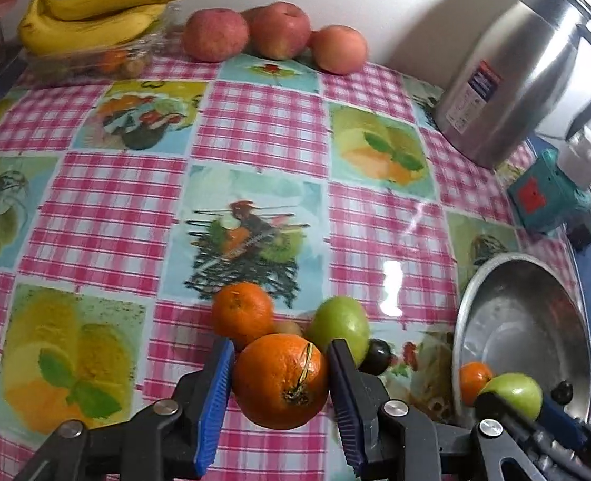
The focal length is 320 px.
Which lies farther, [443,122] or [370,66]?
[370,66]

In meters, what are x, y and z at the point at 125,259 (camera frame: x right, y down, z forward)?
(-0.122, 0.012, 0.210)

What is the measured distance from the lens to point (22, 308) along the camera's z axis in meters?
0.171

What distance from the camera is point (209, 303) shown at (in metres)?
0.211

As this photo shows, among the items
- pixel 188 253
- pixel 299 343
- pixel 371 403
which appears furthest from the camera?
pixel 188 253

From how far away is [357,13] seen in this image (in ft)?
1.169

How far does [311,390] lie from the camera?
97mm

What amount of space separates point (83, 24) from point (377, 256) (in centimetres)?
40.3

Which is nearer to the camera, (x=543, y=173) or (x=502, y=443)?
(x=502, y=443)

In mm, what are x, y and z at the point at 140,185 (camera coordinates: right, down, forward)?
(-126, -46, 240)

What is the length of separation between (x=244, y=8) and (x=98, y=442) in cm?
46.6

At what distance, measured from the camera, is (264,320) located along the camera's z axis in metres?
0.186

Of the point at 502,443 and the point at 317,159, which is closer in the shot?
the point at 502,443

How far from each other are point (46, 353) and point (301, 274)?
0.195 metres

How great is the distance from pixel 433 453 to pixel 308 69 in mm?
414

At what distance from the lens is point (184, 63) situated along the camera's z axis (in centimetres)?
33.5

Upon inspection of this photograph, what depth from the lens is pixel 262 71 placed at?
13.72 inches

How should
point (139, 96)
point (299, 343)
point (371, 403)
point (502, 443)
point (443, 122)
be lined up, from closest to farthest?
1. point (502, 443)
2. point (371, 403)
3. point (299, 343)
4. point (139, 96)
5. point (443, 122)

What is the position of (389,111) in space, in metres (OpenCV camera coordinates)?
(0.116, -0.158, 0.363)

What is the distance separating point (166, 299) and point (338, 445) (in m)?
0.154

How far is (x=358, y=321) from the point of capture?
0.193 meters

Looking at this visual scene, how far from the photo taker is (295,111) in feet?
1.042

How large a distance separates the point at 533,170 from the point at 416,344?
269 millimetres
